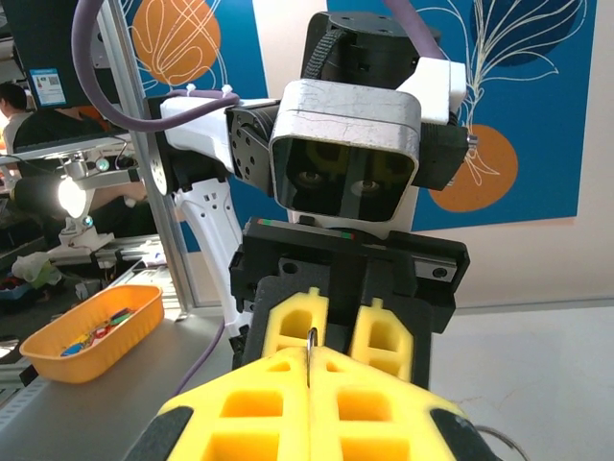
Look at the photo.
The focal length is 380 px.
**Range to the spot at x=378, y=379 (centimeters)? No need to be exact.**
7 centimeters

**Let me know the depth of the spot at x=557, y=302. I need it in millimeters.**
742 millimeters

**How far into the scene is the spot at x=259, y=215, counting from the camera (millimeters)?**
758 millimeters

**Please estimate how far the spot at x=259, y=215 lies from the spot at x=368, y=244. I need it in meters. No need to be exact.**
0.61 meters

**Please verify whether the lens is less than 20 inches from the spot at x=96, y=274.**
No

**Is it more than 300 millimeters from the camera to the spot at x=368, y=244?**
No

